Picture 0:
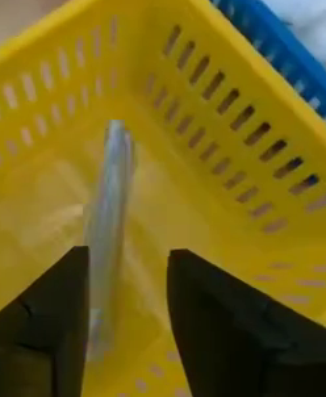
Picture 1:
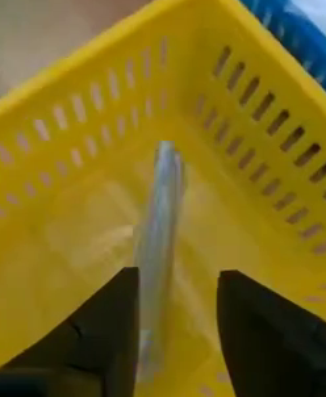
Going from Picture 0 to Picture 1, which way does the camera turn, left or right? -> left
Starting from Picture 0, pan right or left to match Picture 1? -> left
